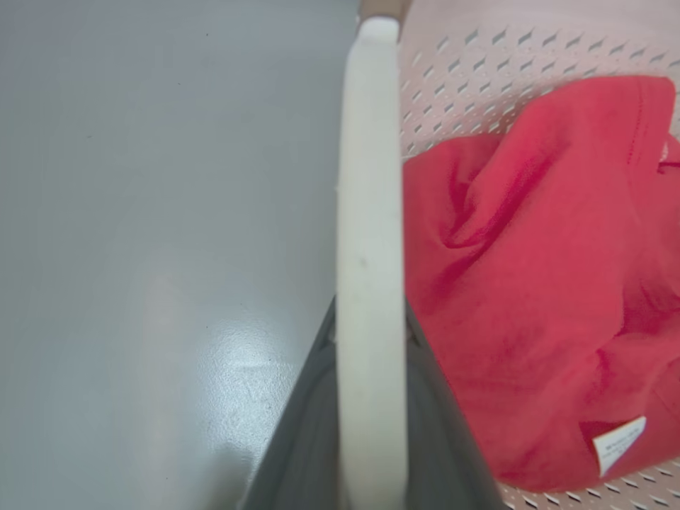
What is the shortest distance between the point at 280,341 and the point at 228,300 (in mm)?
36

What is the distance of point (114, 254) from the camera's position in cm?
19.1

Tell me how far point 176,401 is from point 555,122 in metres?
0.22

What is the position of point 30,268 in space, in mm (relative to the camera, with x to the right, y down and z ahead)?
(-159, 7, 186)

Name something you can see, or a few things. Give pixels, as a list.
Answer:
- white side handle [366, 178]

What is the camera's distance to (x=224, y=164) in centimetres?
20.0

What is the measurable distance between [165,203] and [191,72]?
7.9 centimetres

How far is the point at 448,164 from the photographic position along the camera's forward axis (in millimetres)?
147

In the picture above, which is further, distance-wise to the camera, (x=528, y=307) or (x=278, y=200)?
(x=278, y=200)

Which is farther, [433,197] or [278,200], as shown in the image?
[278,200]

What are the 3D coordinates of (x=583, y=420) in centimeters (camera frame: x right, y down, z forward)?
(10.0, 6.8, 13.1)

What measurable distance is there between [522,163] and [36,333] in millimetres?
244

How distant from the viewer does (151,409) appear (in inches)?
7.33

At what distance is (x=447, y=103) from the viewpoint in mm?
137

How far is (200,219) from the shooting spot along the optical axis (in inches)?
7.73

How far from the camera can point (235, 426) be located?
191 millimetres

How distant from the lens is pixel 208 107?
0.20m
